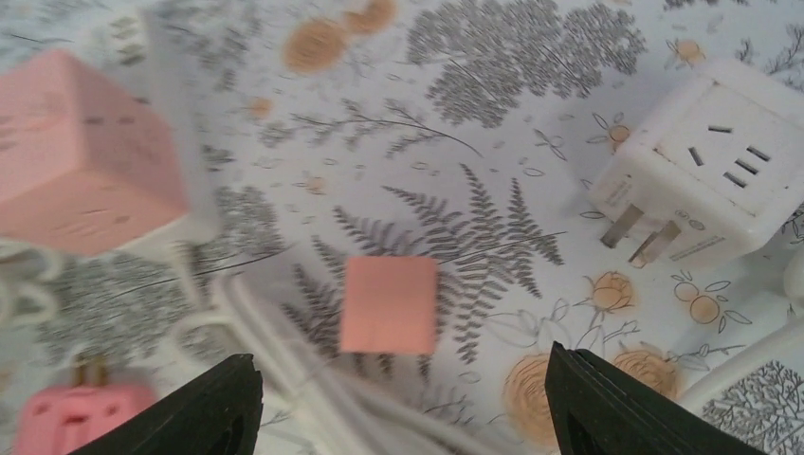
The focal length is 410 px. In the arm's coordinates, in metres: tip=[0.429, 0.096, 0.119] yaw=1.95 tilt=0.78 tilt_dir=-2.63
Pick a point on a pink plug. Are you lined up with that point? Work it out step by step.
Pink plug: at (71, 414)
Where the gripper would land if lowered vertically: (445, 373)
Error right in the picture ≈ -0.183 m
Error up in the picture ≈ -0.020 m
Picture right, in the arm's axes = (cos(yaw), sin(yaw)) = (cos(1.95), sin(1.95)) = (-0.370, 0.929)
Picture up, in the arm's axes = (-sin(yaw), cos(yaw)) = (-0.929, -0.370)
Move = error right × picture right + error up × picture up = -0.183 × (-0.370, 0.929) + (-0.020) × (-0.929, -0.370) = (0.086, -0.163) m
New position = tip + move = (0.429, 0.096) + (0.086, -0.163) = (0.515, -0.067) m
Distance to move = √(0.086² + (-0.163)²) = 0.184 m
Lined up (within 0.02 m)? 0.184 ≥ 0.02, so no
